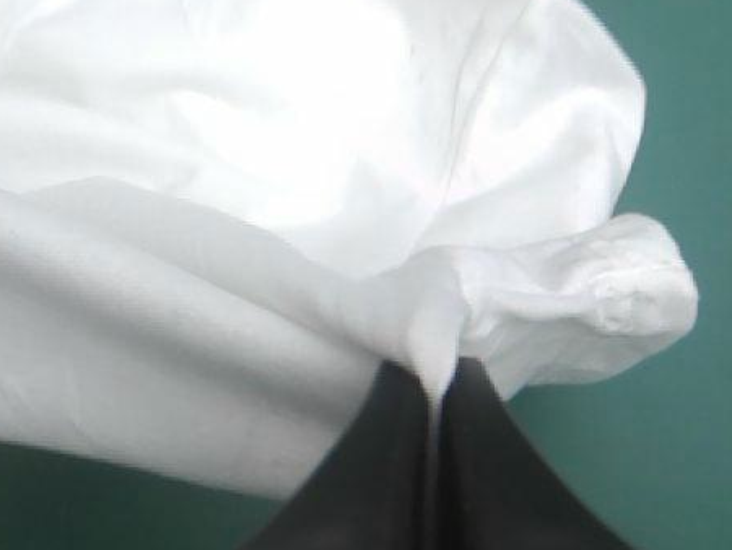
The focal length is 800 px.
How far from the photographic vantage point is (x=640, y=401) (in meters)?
0.28

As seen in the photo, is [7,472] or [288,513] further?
[7,472]

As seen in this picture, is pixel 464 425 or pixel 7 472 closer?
pixel 464 425

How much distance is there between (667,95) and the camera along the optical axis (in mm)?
287

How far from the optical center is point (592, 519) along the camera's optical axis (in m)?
0.08

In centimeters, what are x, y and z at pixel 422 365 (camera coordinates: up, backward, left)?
(-1.2, -11.1, -0.8)

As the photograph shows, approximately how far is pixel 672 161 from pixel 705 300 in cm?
5.1

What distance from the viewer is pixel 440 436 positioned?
4.00 inches

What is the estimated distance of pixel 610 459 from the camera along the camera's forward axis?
0.28 m

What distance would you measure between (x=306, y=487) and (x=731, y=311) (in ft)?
0.78

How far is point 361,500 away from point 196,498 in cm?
22.7

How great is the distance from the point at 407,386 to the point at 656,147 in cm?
21.4

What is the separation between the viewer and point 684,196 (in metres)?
0.28

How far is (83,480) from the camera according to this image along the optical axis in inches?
11.77

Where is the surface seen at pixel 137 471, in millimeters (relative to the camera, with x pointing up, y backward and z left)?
(-68, -297, 79)

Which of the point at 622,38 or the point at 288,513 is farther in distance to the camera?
the point at 622,38

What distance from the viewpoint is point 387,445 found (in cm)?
9.3

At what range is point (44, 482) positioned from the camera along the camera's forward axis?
300mm

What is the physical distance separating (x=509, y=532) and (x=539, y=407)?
0.22m

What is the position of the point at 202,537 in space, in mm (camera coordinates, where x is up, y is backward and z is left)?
(-90, -294, 56)
